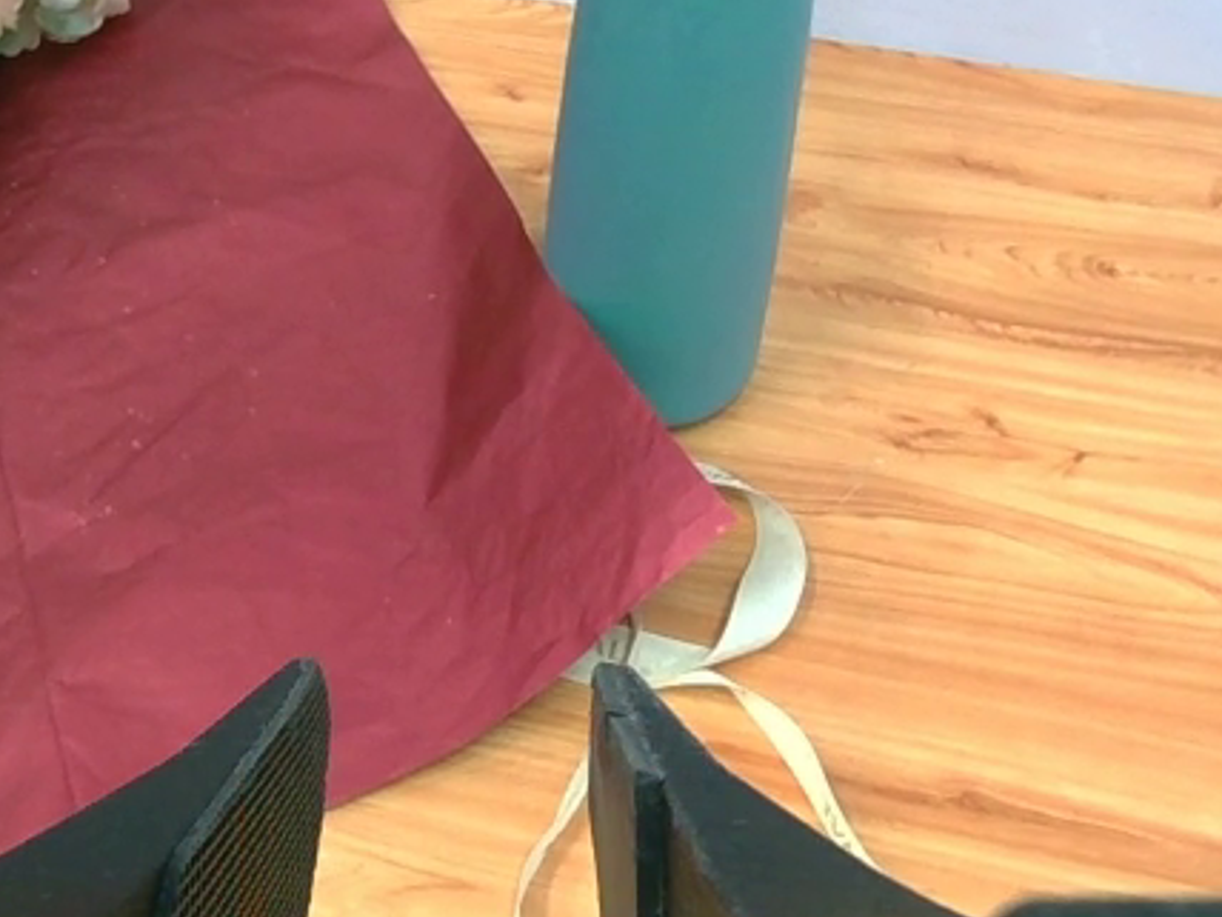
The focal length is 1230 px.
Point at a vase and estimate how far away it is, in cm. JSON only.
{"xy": [692, 24], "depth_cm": 37.3}
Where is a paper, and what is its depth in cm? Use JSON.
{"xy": [204, 421], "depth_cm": 53.2}
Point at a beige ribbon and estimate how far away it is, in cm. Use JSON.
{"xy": [758, 595], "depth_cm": 47.3}
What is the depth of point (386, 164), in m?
0.623
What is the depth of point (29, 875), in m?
0.083
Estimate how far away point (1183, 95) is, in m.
0.671
